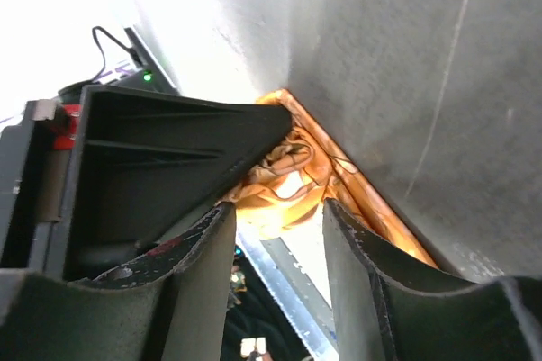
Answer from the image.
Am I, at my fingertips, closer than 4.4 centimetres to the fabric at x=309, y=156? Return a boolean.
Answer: True
